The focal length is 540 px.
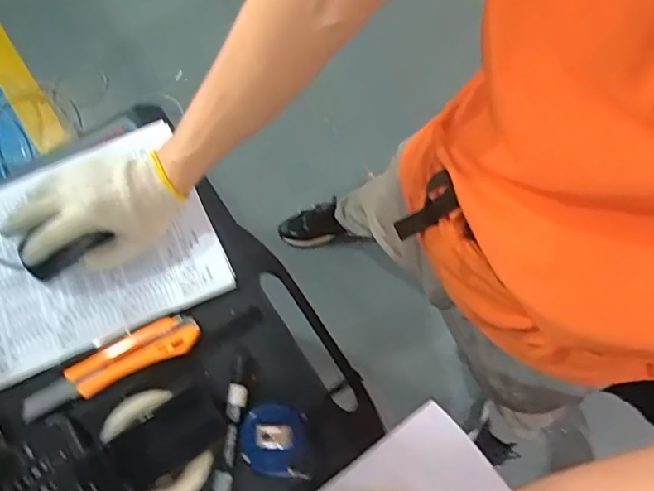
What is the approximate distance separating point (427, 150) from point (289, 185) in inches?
35.17

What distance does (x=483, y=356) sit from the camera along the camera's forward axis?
0.733 m

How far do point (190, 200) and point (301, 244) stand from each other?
0.930m

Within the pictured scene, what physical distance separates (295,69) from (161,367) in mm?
326

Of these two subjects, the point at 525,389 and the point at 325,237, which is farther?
the point at 325,237

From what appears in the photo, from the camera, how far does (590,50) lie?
0.303m

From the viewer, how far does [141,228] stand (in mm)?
570

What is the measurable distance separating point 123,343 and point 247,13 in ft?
1.134

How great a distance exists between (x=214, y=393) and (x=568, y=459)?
106.9cm

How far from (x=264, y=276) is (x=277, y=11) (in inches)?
11.45

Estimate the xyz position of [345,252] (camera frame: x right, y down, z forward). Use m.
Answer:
(0.051, 0.018, 1.489)

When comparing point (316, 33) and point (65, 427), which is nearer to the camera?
point (316, 33)

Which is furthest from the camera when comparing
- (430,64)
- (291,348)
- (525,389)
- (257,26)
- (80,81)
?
(80,81)

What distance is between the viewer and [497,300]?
1.889 feet

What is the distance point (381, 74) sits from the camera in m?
1.376

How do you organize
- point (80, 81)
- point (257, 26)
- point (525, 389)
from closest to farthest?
1. point (257, 26)
2. point (525, 389)
3. point (80, 81)

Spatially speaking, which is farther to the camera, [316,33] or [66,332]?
[66,332]

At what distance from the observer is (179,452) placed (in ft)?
1.984

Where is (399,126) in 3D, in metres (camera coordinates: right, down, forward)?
(0.201, -0.332, 1.498)

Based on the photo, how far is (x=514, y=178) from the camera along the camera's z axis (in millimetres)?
468

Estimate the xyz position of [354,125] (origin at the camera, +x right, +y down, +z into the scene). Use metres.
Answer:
(0.074, -0.325, 1.452)

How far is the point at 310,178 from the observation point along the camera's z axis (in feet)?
4.879

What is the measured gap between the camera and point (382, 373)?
4.637 ft
